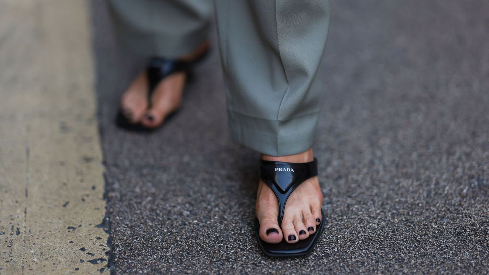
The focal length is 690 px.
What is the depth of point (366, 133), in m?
1.216
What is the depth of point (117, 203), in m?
1.051
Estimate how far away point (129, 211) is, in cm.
103.6
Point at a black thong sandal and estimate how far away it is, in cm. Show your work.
Location: (283, 190)
Edge pixels: (286, 162), (289, 256)
Size in the image = √((289 - 286)² + (256 - 162)²) = 94 px
Real size ≈ 13.5 cm
Distance = focal length · real size / size in the image = 690 · 13.5 / 94 = 99.1 cm
